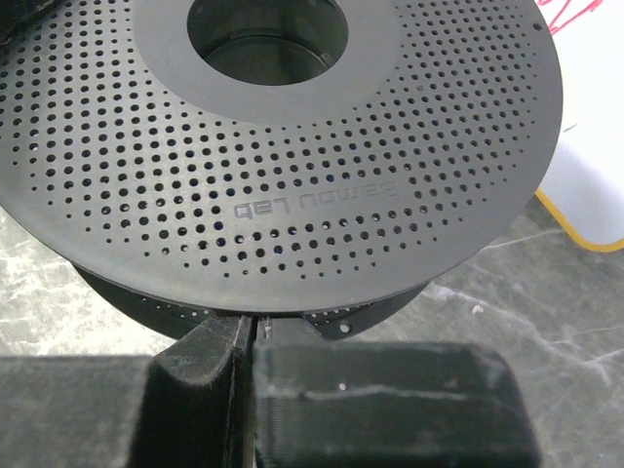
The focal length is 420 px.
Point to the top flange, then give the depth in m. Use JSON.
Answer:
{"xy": [269, 175], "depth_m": 0.107}

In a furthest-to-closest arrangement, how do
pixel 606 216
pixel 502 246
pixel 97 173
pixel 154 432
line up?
pixel 502 246 → pixel 606 216 → pixel 97 173 → pixel 154 432

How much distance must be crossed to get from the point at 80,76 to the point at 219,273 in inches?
2.91

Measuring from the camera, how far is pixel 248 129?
112 millimetres

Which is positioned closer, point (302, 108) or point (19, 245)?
point (302, 108)

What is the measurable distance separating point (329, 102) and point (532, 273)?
36.0 centimetres

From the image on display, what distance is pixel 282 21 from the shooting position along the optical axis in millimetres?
155

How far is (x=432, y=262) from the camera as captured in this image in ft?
0.340

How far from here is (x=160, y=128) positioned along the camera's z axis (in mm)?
110

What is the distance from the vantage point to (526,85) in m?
0.130

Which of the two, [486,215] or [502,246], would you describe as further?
[502,246]

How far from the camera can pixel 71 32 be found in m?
0.124

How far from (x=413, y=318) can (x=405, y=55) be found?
1.017 ft

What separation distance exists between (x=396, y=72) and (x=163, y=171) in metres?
0.073

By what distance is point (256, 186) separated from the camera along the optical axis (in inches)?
4.14

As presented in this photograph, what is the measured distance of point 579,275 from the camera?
0.406m

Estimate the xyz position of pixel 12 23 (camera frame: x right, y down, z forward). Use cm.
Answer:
(-8.9, -6.2, 11.8)

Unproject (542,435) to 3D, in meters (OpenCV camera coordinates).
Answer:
(0.192, 0.169, 0.367)
